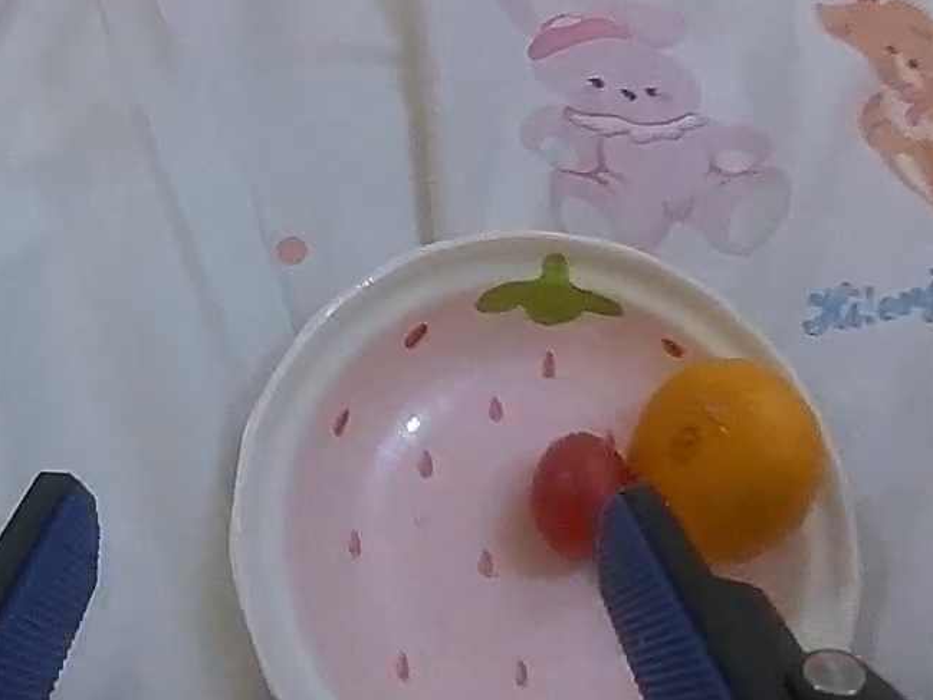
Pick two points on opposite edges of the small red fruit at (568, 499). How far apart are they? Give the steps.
Physical size ≈ 3.6 cm
Edge pixels: (546, 542), (602, 435)
Size in pixels = √((602 − 546)² + (542 − 435)²) = 121 px
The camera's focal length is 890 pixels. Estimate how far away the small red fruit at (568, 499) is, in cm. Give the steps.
Distance = focal length × physical size / size in pixels = 890 × 3.6 / 121 = 26.5 cm
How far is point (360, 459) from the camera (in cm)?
26.5
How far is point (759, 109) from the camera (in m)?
0.348
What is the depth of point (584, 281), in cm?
29.2
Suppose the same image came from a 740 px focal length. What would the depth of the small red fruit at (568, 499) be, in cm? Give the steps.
Distance = focal length × physical size / size in pixels = 740 × 3.6 / 121 = 22.0 cm
